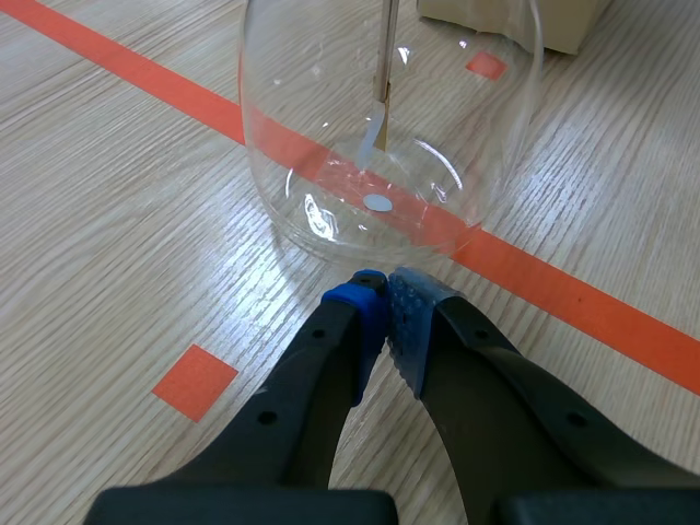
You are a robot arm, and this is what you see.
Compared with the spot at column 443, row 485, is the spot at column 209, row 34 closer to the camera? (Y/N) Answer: N
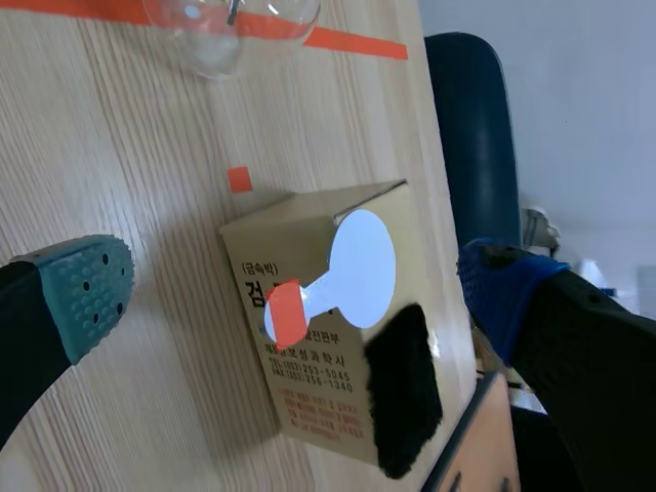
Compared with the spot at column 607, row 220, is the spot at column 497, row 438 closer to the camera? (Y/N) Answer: Y
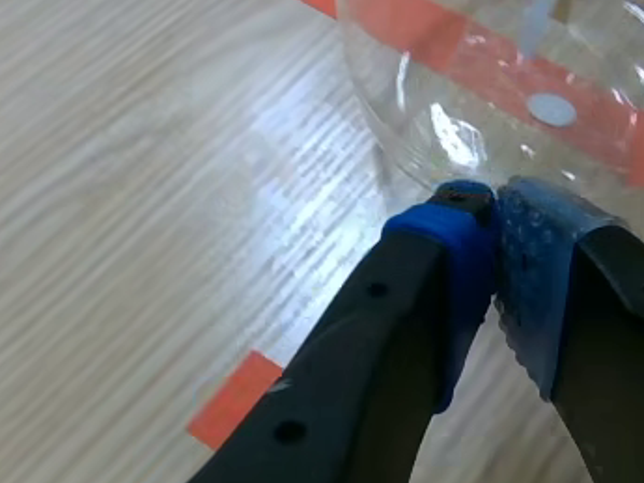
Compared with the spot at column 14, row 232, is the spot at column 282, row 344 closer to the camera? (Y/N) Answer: Y
